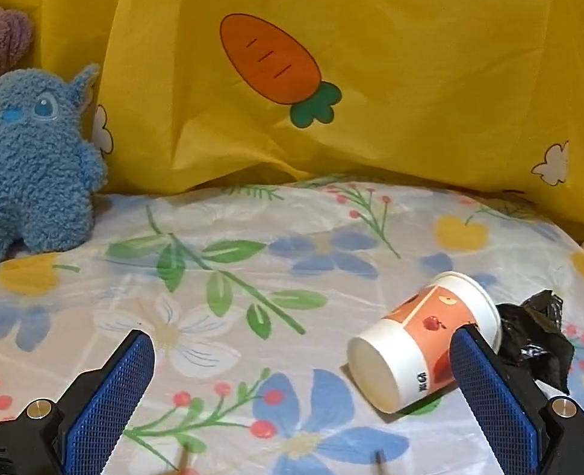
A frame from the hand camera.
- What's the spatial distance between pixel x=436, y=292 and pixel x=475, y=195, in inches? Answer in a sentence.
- The distance separating pixel x=436, y=292 and pixel x=475, y=195 is roughly 11.5 inches.
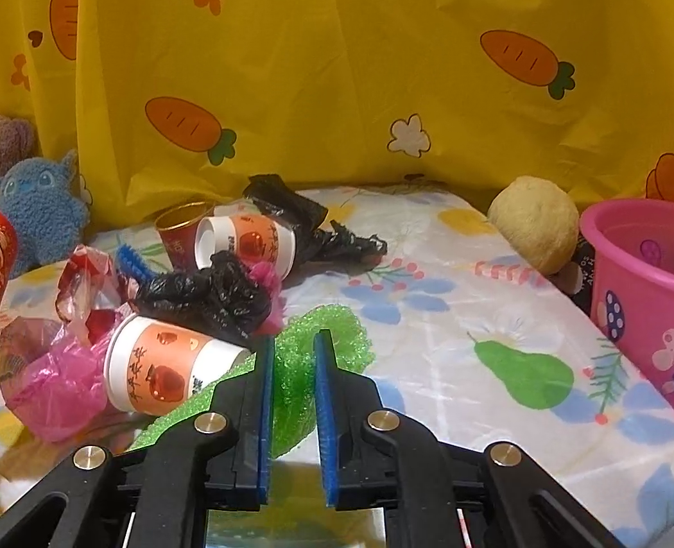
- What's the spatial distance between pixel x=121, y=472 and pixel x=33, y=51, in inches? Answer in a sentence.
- The distance separating pixel x=121, y=472 and pixel x=33, y=51 is roughly 27.6 inches.
